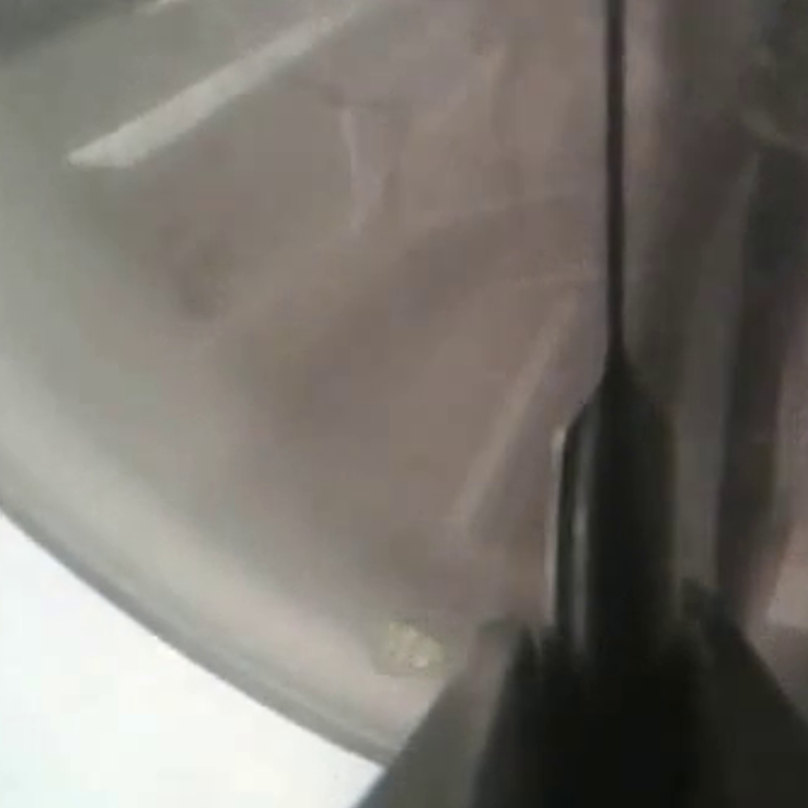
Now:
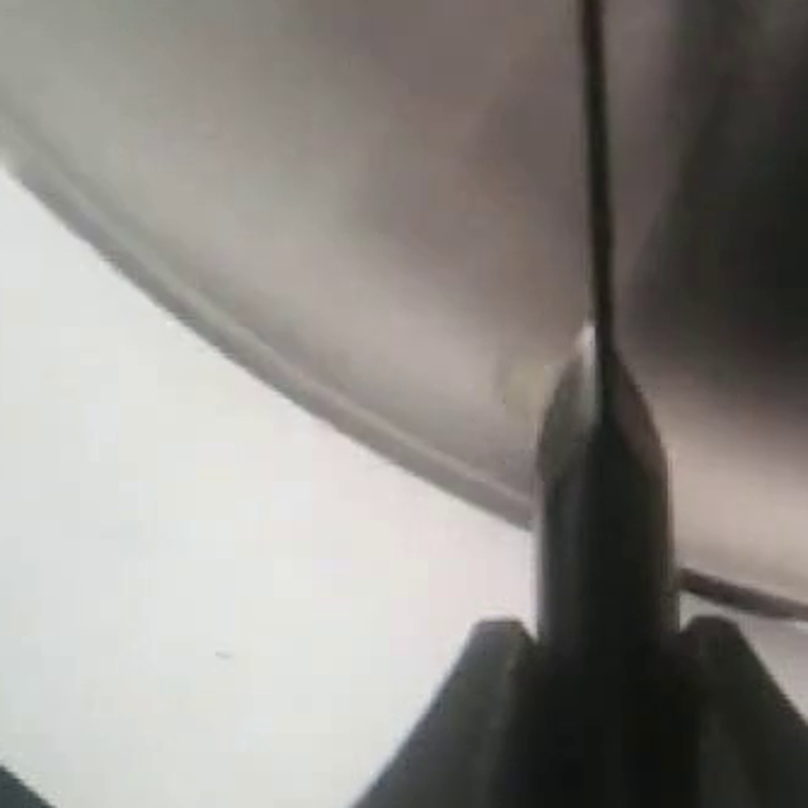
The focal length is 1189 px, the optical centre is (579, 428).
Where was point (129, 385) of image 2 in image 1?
[1, 672]
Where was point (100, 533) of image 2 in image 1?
out of view
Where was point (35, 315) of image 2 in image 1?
out of view
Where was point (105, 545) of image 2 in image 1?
out of view
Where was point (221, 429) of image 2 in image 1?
[77, 713]
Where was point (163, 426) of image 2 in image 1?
[26, 706]
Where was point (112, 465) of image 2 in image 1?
out of view
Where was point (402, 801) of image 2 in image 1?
on the gripper
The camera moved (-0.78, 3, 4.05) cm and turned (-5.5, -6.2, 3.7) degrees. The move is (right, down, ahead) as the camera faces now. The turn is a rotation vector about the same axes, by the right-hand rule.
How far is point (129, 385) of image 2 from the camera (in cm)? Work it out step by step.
Match in image 1: (1, 672)
Lens distortion: small
Without the rotation = (1, 672) rotated by (5.5, 6.2, -3.7) degrees = (172, 577)
Shift in y = 577 - 385 = 192 px
Pixels from centre = 577 - 428 = 149 px
Depth = (focal length · move down - pixels from centre · move ahead) / shift = (1189 · 3 - 149 · 4.05) / 192 = (3567 - 603.45) / 192 = 2963.55 / 192 = 15.4 cm
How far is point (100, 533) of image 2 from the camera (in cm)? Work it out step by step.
Match in image 1: out of view, so can't triangulate
Depth ≈ 17.2 cm
